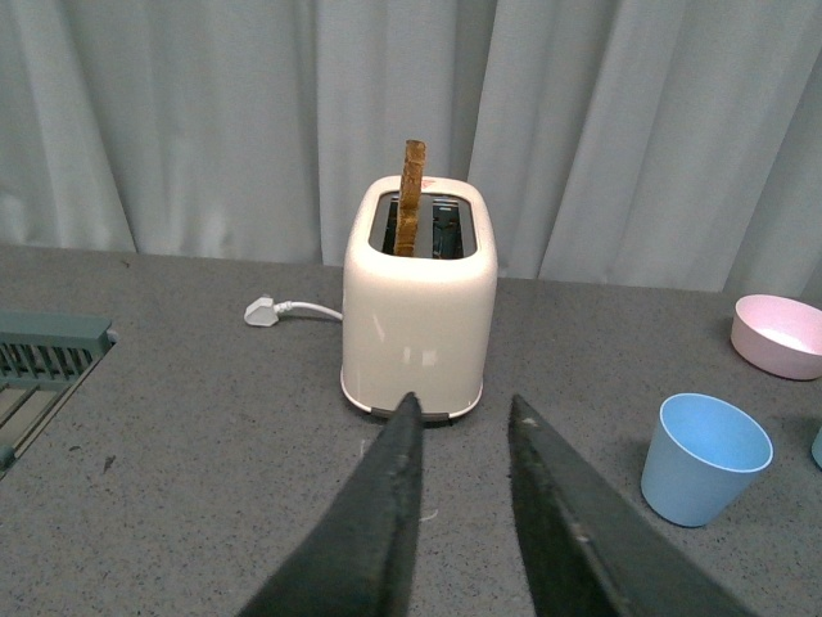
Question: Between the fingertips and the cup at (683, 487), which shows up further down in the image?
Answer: The cup at (683, 487).

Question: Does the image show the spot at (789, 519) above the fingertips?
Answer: No.

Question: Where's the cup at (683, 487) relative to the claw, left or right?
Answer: Right.

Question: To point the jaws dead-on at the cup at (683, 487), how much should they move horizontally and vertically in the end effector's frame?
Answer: Right by 7.6 inches, down by 9.0 inches.

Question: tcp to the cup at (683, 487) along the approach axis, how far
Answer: 7.2 inches.

